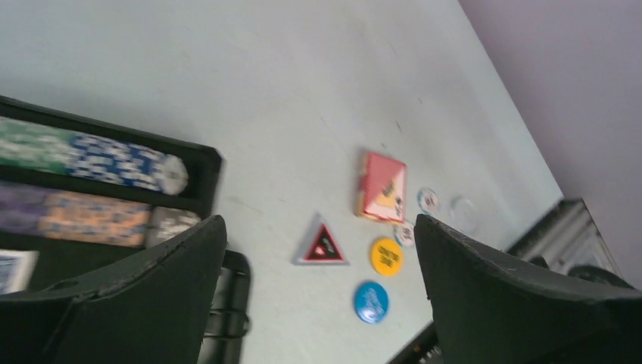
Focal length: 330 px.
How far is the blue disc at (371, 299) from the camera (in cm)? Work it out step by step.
Physical span: about 5.1 cm
Endpoints: (371, 281), (371, 323)
Span in pixels = 323 - 281 = 42 px
Distance from the camera = focal length * physical span / span in pixels = 330 * 5.1 / 42 = 40.1 cm
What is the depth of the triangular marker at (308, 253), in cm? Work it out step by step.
Physical span: about 5.8 cm
Endpoints: (293, 262), (334, 239)
Span in pixels = sqrt((334 - 293)^2 + (262 - 239)^2) = 47 px
Distance from the camera = focal length * physical span / span in pixels = 330 * 5.8 / 47 = 40.7 cm
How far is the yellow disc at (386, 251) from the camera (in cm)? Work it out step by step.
Physical span: about 4.9 cm
Endpoints: (386, 238), (386, 275)
Span in pixels = 275 - 238 = 37 px
Distance from the camera = focal length * physical span / span in pixels = 330 * 4.9 / 37 = 43.7 cm
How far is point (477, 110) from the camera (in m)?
0.609
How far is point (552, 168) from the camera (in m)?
0.704
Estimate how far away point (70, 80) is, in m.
0.336
